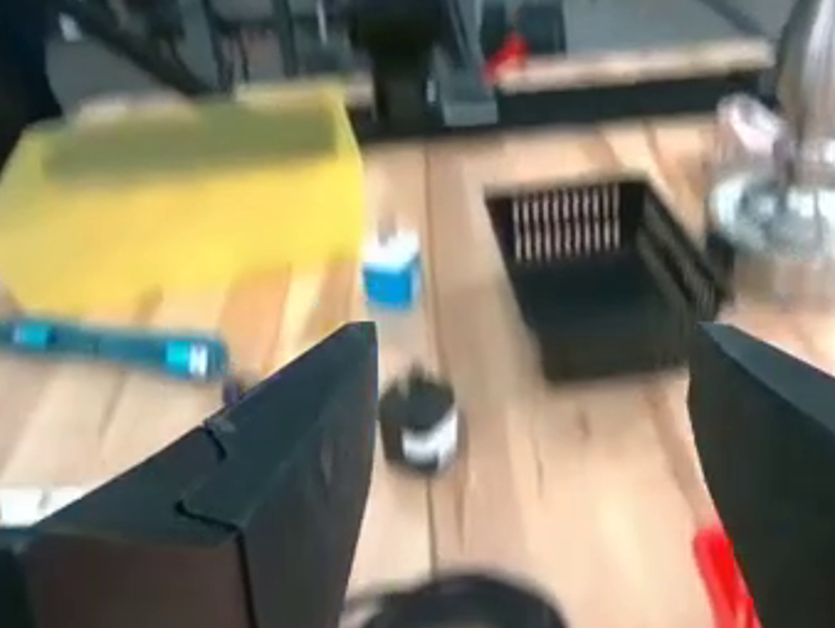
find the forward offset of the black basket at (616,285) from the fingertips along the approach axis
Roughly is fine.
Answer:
I'd say 39 centimetres.
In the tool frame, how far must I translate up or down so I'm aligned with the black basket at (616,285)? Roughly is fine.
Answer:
Go 17 centimetres down.
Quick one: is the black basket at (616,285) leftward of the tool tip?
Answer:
Nope
